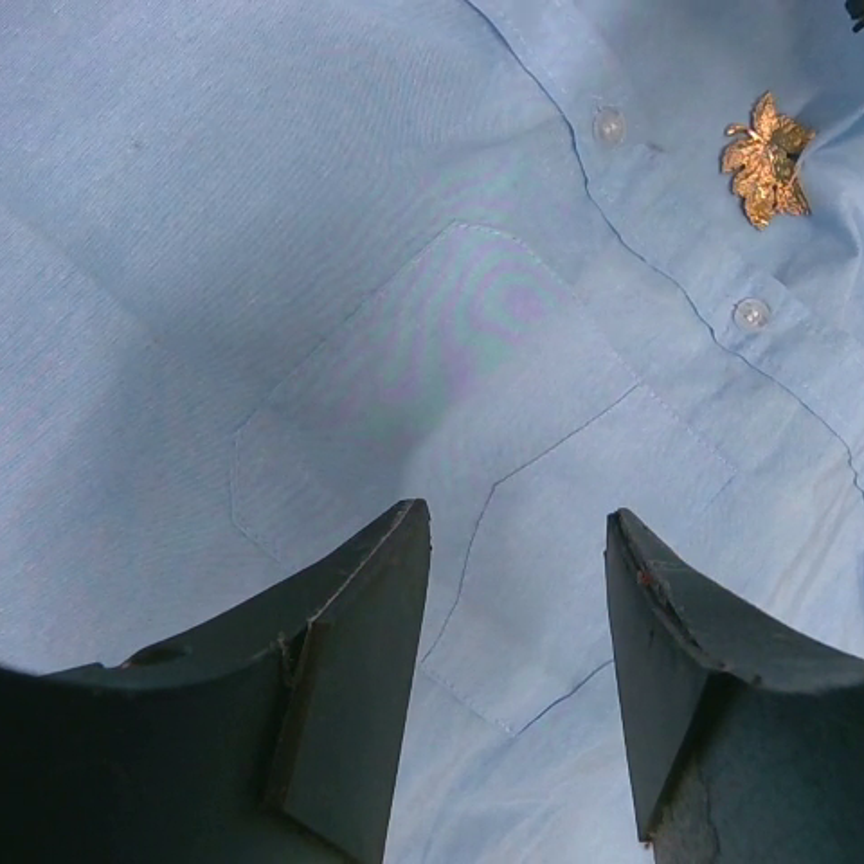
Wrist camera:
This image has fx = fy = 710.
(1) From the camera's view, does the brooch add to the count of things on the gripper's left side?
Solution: no
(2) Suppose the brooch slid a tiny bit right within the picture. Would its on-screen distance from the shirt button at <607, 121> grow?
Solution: yes
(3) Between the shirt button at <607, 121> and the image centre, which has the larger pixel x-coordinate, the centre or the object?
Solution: the object
